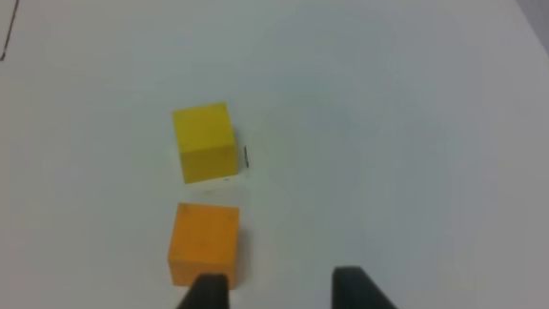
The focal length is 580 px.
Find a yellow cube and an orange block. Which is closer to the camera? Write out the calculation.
Yellow cube: pixel (203, 129), depth ≈ 41.6 cm
Orange block: pixel (206, 231), depth ≈ 36.8 cm
Comparison: 36.8 < 41.6
Answer: orange block
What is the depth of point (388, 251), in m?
0.401
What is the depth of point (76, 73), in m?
0.502
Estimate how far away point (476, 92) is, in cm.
49.9
